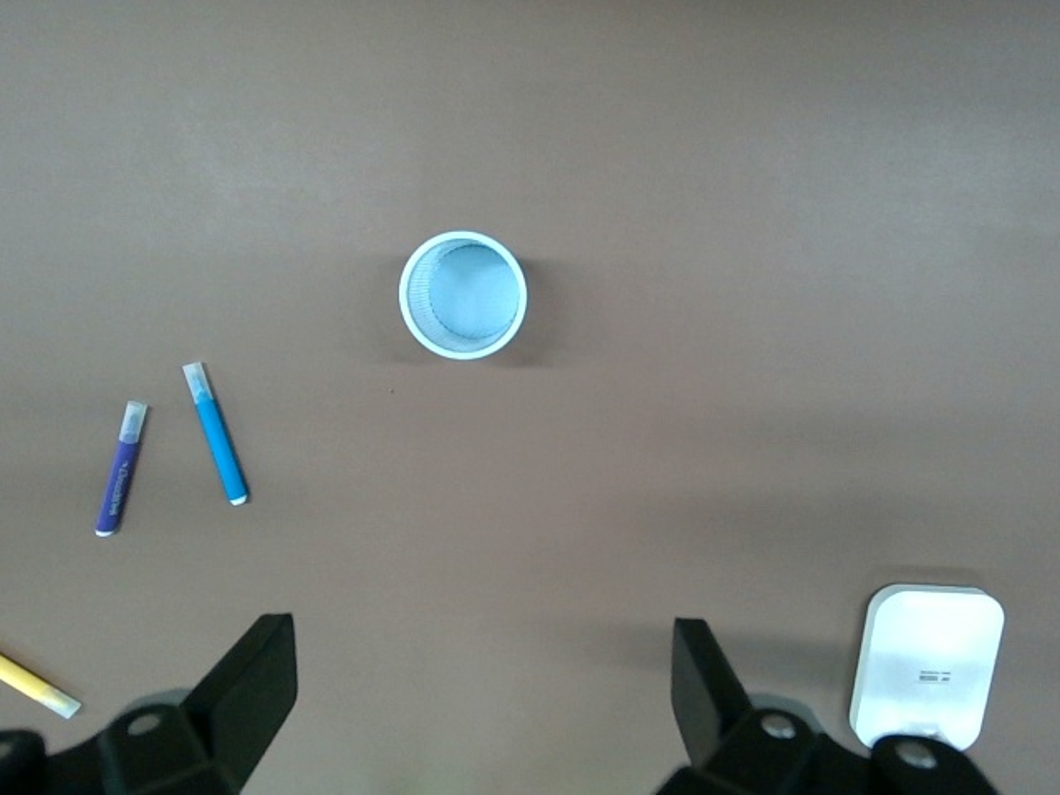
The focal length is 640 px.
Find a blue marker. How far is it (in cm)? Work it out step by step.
Location: (216, 431)
Edges: (190, 363), (240, 504)
Span in pixels = √((240 − 190)² + (504 − 363)²) = 150 px
Physical span ≈ 13.2 cm
Distance = focal length × physical span ÷ span in pixels = 640 × 13.2 ÷ 150 = 56.3 cm
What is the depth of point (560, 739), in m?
0.626
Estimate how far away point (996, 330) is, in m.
0.545
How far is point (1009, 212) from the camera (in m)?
0.526
